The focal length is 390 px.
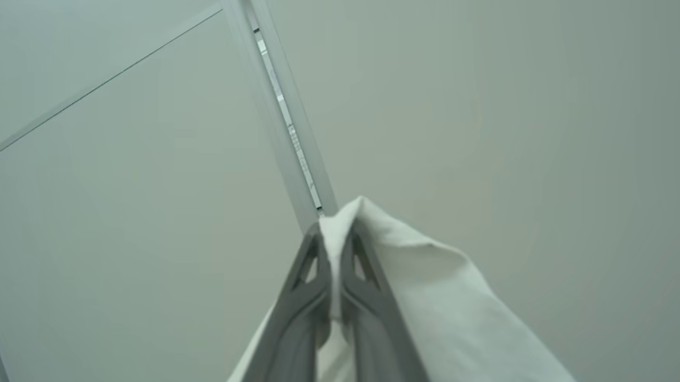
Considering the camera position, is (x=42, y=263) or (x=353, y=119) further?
(x=42, y=263)

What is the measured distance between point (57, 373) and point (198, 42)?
0.799m

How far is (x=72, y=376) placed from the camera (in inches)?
32.10

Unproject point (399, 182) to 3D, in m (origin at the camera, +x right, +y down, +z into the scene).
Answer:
(0.093, -0.013, 0.614)

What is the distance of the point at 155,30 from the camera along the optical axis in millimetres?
712

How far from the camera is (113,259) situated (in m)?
0.766

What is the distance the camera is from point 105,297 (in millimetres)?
776

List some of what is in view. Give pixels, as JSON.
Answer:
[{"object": "garment", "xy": [450, 329]}]

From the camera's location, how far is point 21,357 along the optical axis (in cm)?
86.3

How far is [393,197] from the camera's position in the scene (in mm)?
617

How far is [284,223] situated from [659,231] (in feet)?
1.762

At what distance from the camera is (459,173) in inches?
23.23

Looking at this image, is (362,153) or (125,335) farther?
(125,335)

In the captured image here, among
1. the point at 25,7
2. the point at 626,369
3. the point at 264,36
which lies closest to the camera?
the point at 626,369

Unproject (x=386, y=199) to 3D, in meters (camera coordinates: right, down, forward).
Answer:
(0.072, 0.015, 0.619)

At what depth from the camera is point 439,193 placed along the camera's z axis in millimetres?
598

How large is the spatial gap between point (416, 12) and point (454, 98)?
14.4cm

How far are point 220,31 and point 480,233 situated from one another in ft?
1.789
